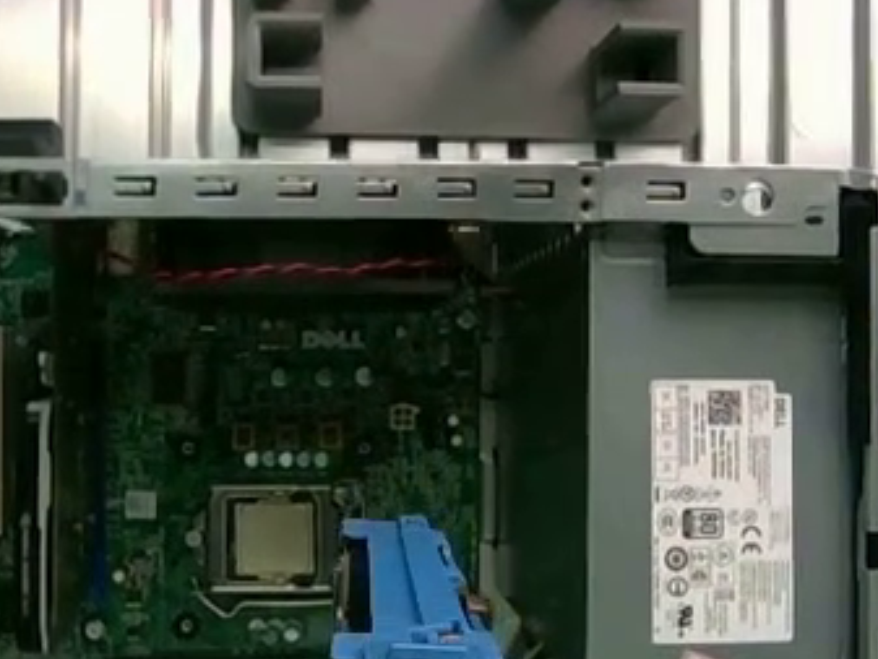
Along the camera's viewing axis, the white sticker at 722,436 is 11.9 inches out.
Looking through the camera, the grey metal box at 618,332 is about 11.9 inches away.
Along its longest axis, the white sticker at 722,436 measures 3.0 inches.
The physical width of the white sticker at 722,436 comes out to 1.6 inches.
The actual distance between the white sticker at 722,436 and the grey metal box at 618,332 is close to 1.7 inches.
